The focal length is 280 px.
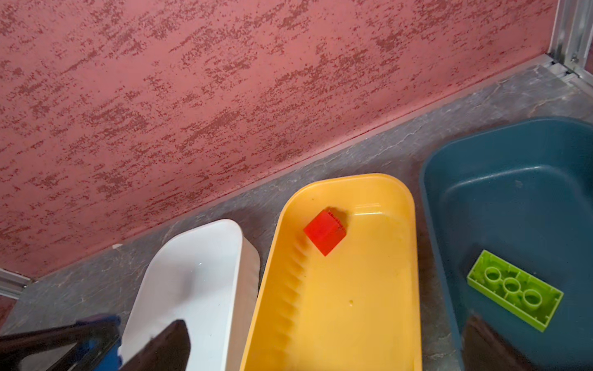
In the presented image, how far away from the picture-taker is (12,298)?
28.87 inches

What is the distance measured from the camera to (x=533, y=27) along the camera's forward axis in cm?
37.1

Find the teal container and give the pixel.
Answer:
[573, 216]

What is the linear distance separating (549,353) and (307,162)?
38.8 cm

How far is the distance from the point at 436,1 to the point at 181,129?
0.408 m

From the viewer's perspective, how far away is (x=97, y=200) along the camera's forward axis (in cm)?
56.5

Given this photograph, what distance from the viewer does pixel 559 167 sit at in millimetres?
271

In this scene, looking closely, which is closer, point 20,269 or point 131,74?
point 131,74

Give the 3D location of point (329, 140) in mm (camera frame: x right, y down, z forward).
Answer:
(61, -77, 495)

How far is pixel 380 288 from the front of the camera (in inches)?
12.06

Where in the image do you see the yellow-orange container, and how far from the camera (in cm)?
[338, 324], 30.9 cm

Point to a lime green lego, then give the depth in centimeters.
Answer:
[515,288], 23.3 centimeters

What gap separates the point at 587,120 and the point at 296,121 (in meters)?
0.379

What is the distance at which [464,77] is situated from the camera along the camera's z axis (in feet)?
1.382

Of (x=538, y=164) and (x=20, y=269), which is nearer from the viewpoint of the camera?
(x=538, y=164)

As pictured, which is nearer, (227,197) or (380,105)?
(380,105)

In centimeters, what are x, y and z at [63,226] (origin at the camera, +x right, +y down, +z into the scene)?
(-46.9, 7.7, 61.6)

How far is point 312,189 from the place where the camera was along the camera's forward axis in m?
0.358

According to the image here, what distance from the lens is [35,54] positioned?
36.9cm

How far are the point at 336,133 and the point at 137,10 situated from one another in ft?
1.028
